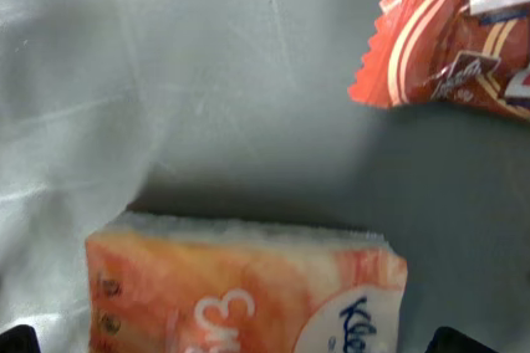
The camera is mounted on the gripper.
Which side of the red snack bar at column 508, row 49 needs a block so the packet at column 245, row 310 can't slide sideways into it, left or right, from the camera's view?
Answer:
Left.
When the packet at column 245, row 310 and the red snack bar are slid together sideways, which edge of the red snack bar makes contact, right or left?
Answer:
Left.
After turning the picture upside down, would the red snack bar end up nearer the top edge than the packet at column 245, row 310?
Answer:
No.
